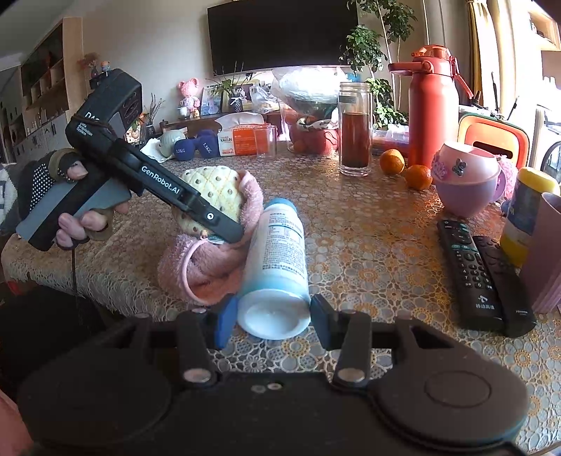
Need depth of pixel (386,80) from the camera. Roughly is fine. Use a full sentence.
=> Pixel (386,80) appears at a camera distance of 146 centimetres.
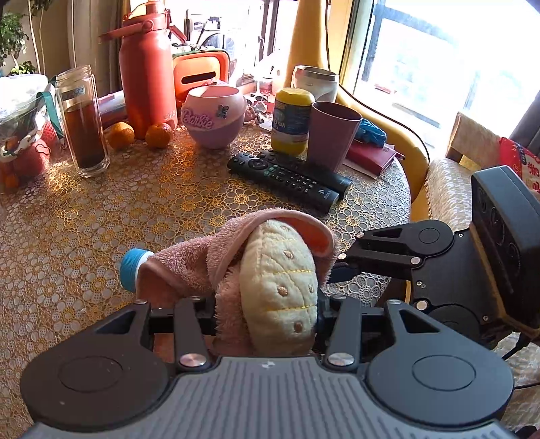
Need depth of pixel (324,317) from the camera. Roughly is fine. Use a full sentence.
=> Pixel (324,317) appears at a camera distance of 10 centimetres.
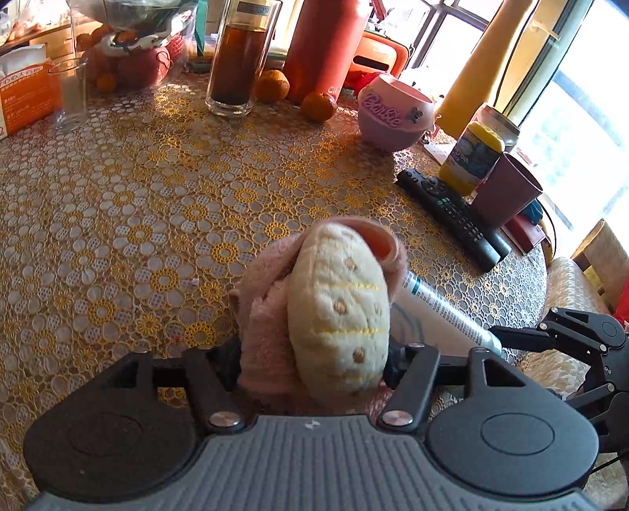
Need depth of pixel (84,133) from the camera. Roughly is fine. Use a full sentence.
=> Pixel (84,133) appears at a camera distance of 24 centimetres.
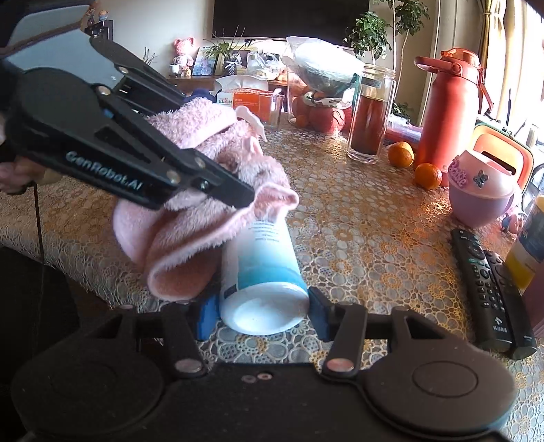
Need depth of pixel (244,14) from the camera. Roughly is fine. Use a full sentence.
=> Pixel (244,14) appears at a camera distance of 150 centimetres.
